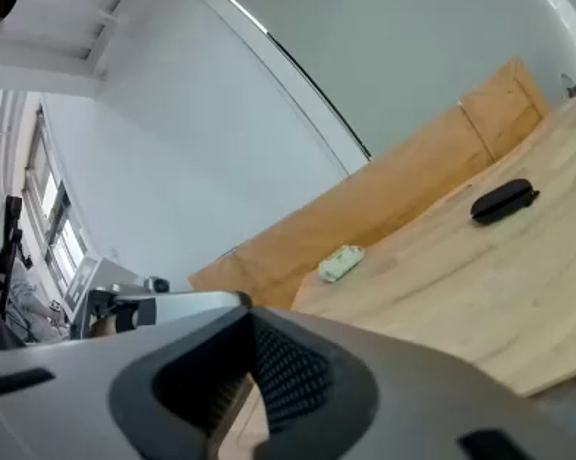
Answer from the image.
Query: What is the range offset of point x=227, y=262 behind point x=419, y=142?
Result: 14.0 inches
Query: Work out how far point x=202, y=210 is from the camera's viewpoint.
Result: 45.6 inches
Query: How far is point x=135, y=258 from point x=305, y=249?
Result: 52.8 inches
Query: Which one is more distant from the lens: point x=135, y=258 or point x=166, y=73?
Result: point x=135, y=258
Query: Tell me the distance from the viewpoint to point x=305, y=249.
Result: 38.8 inches
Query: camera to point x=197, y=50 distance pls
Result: 34.4 inches
